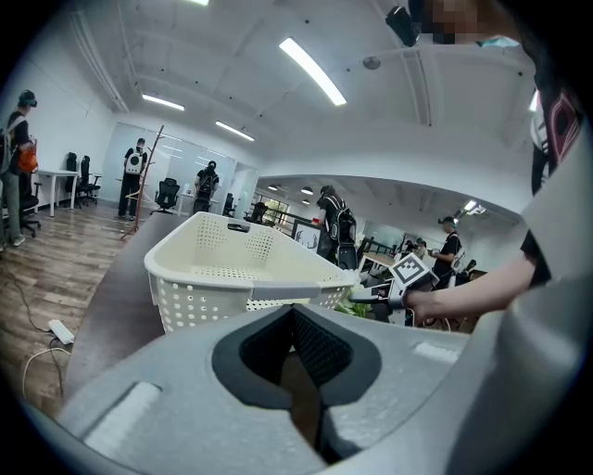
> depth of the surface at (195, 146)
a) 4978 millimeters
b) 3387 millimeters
b)
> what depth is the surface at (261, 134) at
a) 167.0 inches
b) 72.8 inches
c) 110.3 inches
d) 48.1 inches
a)
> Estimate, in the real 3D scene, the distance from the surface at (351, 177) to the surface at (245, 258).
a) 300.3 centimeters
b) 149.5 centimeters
a)
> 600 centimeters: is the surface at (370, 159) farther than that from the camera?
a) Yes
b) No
b)
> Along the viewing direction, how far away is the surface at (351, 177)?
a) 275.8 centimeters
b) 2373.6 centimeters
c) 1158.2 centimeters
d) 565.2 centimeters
a)
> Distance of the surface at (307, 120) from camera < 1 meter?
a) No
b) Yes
a)
